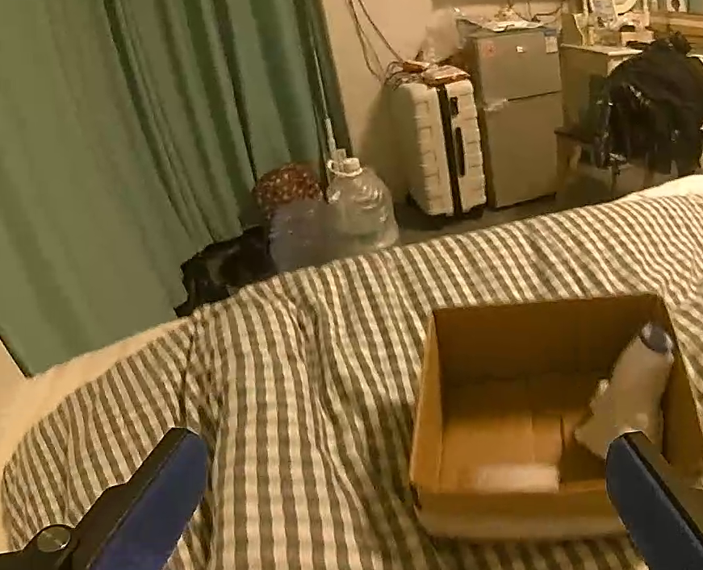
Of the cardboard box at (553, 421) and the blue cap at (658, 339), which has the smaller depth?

The blue cap

